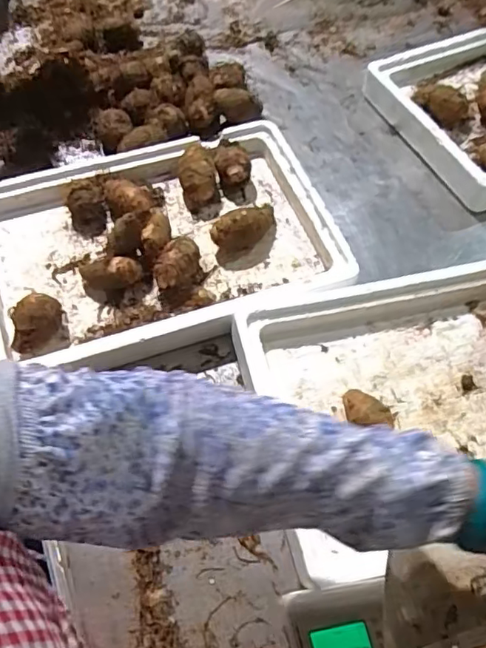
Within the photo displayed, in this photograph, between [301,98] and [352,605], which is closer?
[352,605]

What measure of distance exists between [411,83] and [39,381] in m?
0.833

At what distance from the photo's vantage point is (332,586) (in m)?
0.460

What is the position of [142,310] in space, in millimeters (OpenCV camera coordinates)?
(-122, -15, 652)

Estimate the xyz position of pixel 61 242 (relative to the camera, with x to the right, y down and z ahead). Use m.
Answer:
(-0.240, -0.106, 0.715)

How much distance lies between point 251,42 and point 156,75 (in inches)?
8.69

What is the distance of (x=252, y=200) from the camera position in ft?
2.418

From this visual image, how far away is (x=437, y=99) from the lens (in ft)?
2.748

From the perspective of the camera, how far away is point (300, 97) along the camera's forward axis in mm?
915

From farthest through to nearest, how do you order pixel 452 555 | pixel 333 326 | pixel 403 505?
pixel 333 326
pixel 452 555
pixel 403 505

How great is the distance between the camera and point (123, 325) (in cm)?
63.7

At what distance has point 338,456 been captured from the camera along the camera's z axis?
33.9cm

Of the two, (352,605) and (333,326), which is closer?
(352,605)

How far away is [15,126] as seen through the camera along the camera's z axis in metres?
0.843

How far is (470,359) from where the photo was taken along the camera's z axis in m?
0.636

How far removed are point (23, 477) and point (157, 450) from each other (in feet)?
0.282

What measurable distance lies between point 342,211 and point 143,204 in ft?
0.887

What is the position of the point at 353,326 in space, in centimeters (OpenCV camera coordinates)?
(12.5, 0.5, 64.6)

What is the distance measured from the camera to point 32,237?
71.9 centimetres

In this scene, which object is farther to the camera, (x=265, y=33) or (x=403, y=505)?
(x=265, y=33)

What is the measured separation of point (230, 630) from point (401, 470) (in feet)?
0.883

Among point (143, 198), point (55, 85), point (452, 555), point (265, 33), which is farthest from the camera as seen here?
point (265, 33)

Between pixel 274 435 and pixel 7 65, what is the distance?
3.031ft
